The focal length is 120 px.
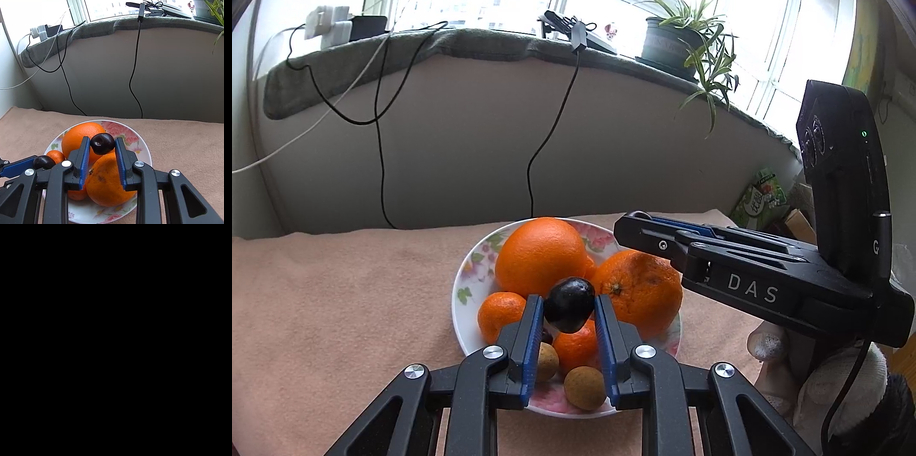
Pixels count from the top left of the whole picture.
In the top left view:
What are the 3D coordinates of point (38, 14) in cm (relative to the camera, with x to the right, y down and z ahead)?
(-39.6, -55.5, 42.2)

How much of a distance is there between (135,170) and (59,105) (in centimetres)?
52.3

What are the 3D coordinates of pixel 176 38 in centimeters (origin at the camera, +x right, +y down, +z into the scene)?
(16.2, -17.6, 23.0)

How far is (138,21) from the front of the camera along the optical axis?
0.220 m

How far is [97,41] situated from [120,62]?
0.085 m

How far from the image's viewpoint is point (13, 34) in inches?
12.98

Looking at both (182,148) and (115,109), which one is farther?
(115,109)

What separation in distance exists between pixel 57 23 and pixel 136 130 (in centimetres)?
91.5

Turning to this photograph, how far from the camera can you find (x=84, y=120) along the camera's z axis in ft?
0.933

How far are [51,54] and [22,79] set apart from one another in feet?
0.832

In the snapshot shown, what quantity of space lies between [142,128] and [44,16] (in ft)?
2.550

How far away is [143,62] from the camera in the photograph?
29.6cm

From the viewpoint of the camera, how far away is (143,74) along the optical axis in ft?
1.045

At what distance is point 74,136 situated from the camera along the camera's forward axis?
16.5cm

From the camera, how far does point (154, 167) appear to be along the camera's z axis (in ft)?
0.571

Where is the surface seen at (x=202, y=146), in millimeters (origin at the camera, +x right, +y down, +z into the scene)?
(171, 63, 174)

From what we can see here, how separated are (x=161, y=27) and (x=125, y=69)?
155mm

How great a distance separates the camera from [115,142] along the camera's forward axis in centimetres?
11.6

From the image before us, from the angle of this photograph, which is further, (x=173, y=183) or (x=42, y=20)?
(x=42, y=20)

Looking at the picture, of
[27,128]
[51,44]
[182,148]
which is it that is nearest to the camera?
[182,148]

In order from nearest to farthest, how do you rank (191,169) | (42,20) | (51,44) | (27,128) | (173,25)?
(191,169)
(173,25)
(27,128)
(51,44)
(42,20)

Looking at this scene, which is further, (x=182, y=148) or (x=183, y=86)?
(x=183, y=86)

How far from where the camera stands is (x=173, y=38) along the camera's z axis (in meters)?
0.232
